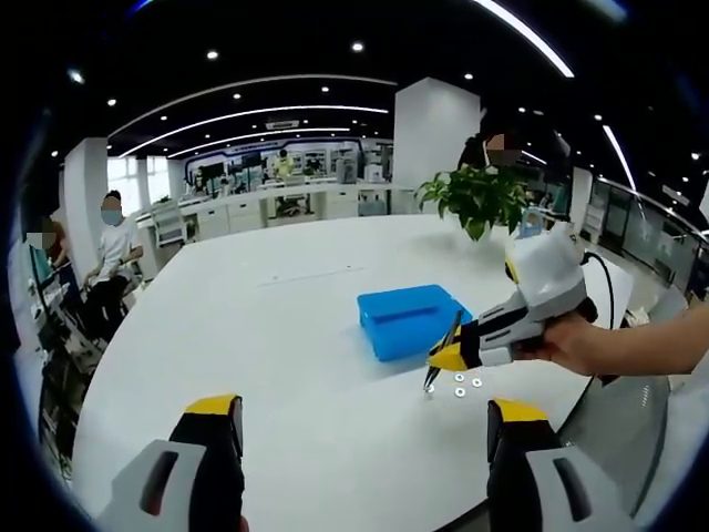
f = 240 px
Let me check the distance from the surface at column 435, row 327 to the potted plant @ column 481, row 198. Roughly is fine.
43 centimeters
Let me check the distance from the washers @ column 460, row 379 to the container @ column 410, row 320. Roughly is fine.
15 centimeters
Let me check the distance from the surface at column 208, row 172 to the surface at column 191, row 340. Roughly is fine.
480 centimeters
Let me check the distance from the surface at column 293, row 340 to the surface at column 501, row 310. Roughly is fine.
32 centimeters
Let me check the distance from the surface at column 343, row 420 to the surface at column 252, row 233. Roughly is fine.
94 centimeters
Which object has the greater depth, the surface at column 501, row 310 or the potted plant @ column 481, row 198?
The potted plant @ column 481, row 198
